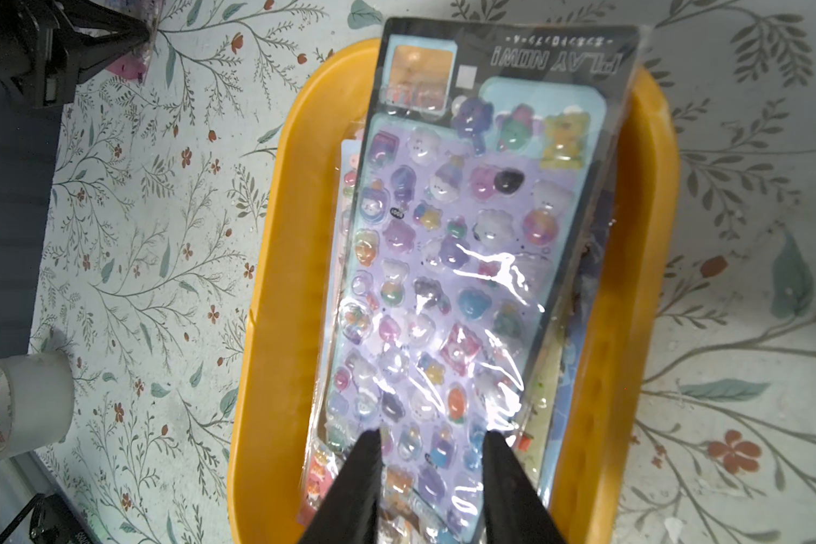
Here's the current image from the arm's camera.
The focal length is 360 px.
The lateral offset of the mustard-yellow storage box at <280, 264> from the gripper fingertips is 7.7cm left.
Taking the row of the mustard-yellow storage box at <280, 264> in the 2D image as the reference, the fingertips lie below it.
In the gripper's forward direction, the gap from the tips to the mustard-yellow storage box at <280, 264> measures 9.4cm.
